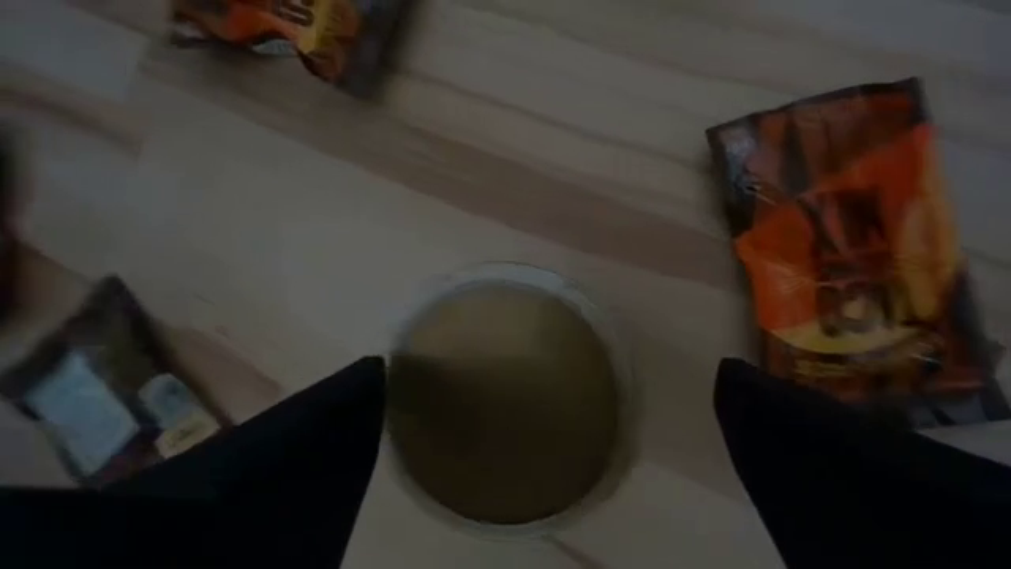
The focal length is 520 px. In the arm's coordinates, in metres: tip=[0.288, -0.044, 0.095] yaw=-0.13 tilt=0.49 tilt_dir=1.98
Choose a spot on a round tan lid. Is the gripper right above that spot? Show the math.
Round tan lid: pixel (503, 388)
Spot straight below the gripper: (559, 376)
Error right in the image ≈ -0.009 m
Error up in the image ≈ -0.001 m
Image right, in the arm's axes = (cos(yaw), sin(yaw)) = (cos(-0.13), sin(-0.13)) = (0.992, -0.130)
Image up, in the arm's axes = (-sin(yaw), cos(yaw)) = (0.130, 0.992)
Move = error right * image right + error up * image up = -0.009 * (0.992, -0.130) + (-0.001) * (0.130, 0.992) = (-0.009, 0.000) m
Target = tip + move = (0.288, -0.044) + (-0.009, 0.000) = (0.279, -0.044) m
Length of the move = sqrt((-0.009)^2 + 0.000^2) = 0.009 m
Lined up (within 0.02 m)? 0.009 < 0.02, so yes
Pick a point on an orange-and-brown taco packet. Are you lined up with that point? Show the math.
Orange-and-brown taco packet: pixel (826, 160)
Spot straight below the gripper: (559, 376)
Error right in the image ≈ 0.082 m
Error up in the image ≈ 0.069 m
Image right, in the arm's axes = (cos(yaw), sin(yaw)) = (cos(-0.13), sin(-0.13)) = (0.992, -0.130)
Image up, in the arm's axes = (-sin(yaw), cos(yaw)) = (0.130, 0.992)
Move = error right * image right + error up * image up = 0.082 * (0.992, -0.130) + 0.069 * (0.130, 0.992) = (0.090, 0.058) m
Target = tip + move = (0.288, -0.044) + (0.090, 0.058) = (0.378, 0.014) m
Length of the move = sqrt(0.090^2 + 0.058^2) = 0.107 m
Lined up (within 0.02 m)? 0.107 >= 0.02, so no
